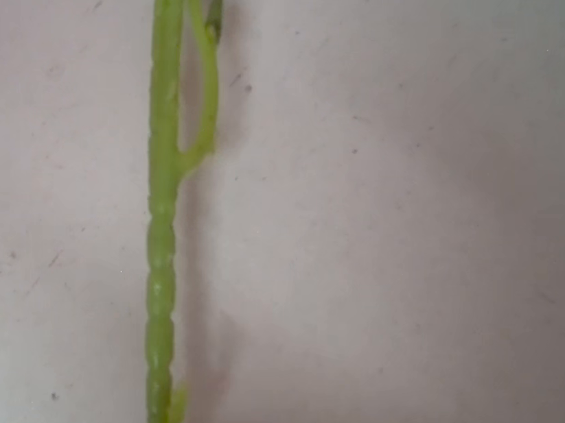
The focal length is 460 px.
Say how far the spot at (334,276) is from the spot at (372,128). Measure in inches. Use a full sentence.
The distance of the spot at (334,276) from the spot at (372,128) is about 1.4 in.

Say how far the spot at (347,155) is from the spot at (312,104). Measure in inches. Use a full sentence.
The distance of the spot at (347,155) from the spot at (312,104) is about 0.6 in.

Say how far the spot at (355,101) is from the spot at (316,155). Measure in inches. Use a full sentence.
The distance of the spot at (355,101) from the spot at (316,155) is about 0.7 in.

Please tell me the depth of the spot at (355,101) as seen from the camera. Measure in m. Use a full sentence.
The depth of the spot at (355,101) is 0.125 m.

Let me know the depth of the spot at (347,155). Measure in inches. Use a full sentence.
The camera sees the spot at (347,155) at a depth of 4.7 in.

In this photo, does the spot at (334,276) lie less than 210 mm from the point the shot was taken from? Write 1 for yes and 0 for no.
1

